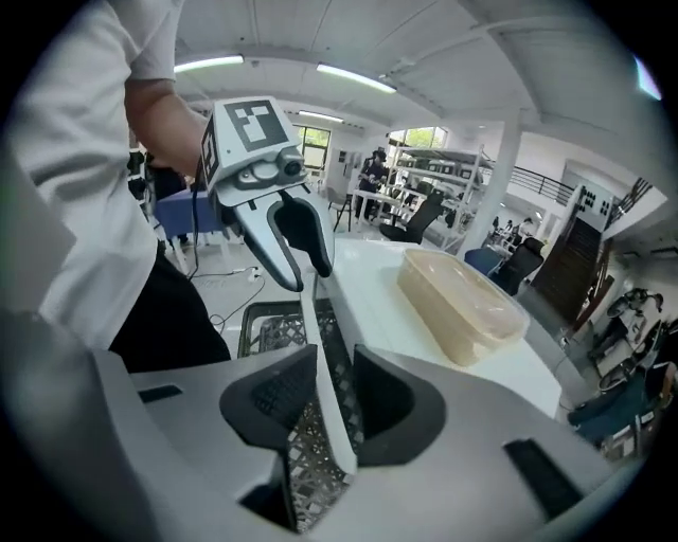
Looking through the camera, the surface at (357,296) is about 7.7 in away.
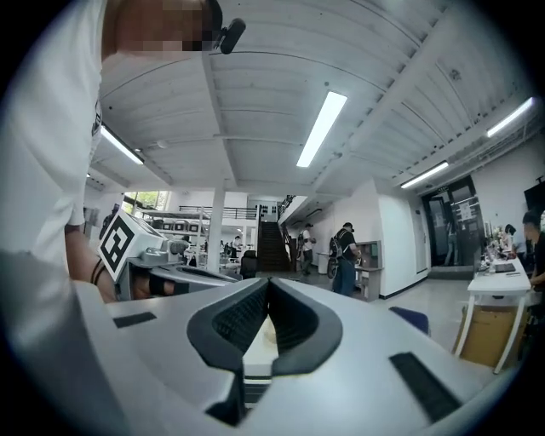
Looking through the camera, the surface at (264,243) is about 239.5 in away.
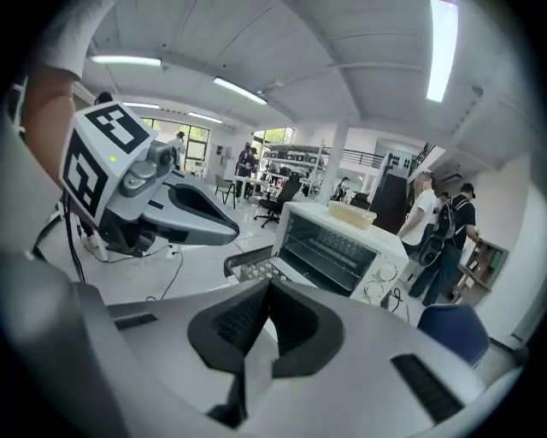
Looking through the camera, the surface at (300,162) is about 116.0 in away.
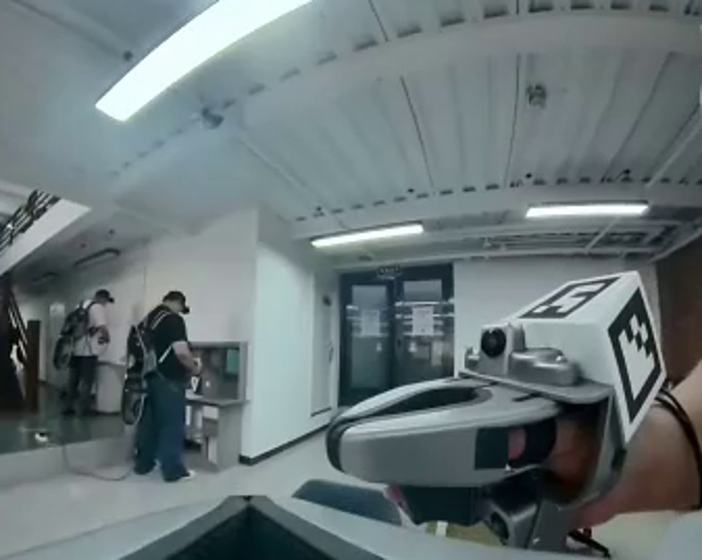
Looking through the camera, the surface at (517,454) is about 4.9 in away.
